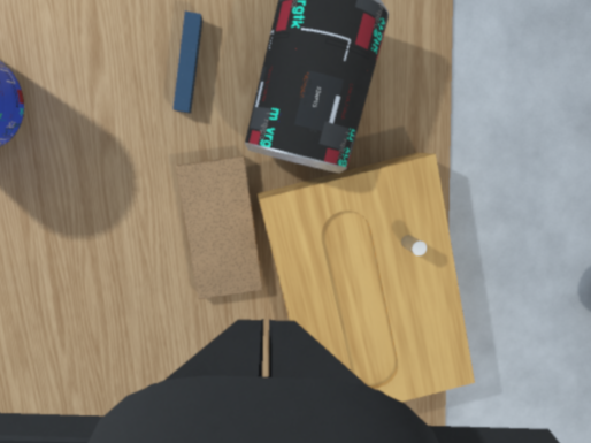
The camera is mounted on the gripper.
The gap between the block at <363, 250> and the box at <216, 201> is 0.6cm.
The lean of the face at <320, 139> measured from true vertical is 78 deg.
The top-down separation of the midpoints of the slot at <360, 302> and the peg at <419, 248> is 5.8cm.
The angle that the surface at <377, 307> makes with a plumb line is 90 deg.
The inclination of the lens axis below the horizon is 77 deg.
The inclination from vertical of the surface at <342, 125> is 57 deg.
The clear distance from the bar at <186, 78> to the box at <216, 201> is 3.7cm.
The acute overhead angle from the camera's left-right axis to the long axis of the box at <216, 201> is 83 deg.
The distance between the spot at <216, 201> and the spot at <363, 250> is 11.8cm.
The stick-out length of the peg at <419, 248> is 2.1cm.
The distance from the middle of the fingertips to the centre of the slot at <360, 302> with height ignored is 11.1cm.
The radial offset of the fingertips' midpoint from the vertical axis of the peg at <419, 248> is 12.2cm.
